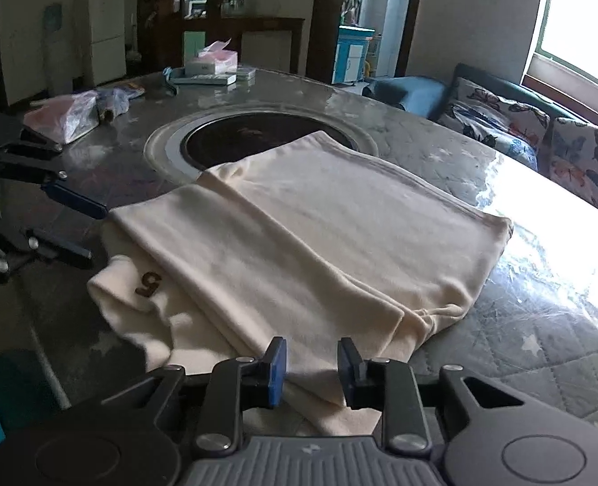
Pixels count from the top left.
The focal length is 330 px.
### Distance from point (451,66) to the round grey table at pixel (556,335) (cm)? Use a full sentence.
Taking depth into account, the round grey table at pixel (556,335) and point (451,66) are 216.4 centimetres apart.

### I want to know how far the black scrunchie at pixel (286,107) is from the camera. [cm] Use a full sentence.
I can't tell, because I don't see any black scrunchie.

